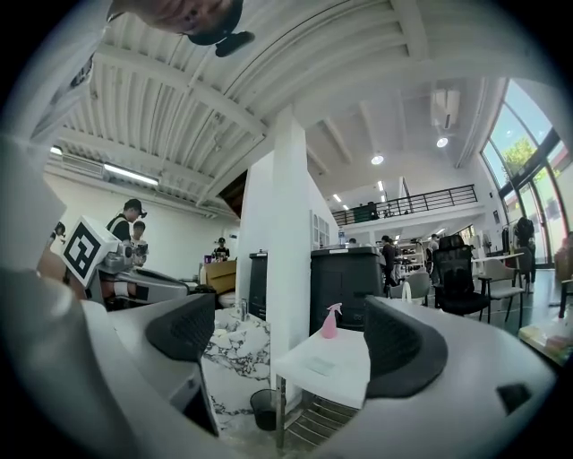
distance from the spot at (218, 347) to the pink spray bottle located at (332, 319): 65 centimetres.
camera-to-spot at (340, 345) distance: 56 centimetres.
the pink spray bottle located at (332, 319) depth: 68 centimetres.
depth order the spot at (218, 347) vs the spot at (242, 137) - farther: The spot at (242, 137).
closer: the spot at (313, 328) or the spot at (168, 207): The spot at (313, 328).
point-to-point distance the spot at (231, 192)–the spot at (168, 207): 208 centimetres.
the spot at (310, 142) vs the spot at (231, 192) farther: The spot at (310, 142).
